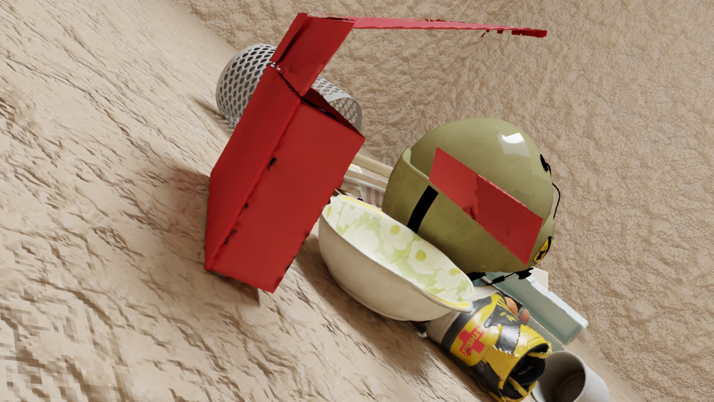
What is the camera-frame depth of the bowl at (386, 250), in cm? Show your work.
Opposite edges: (321, 212), (470, 311)
Physical size across the view ~ 19.0 cm
Apparent size = sqrt((470 - 321)**2 + (311 - 212)**2) = 179 px
Focal length ~ 510 px
Distance = focal length * physical size / apparent size = 510 * 19.0 / 179 = 54.1 cm
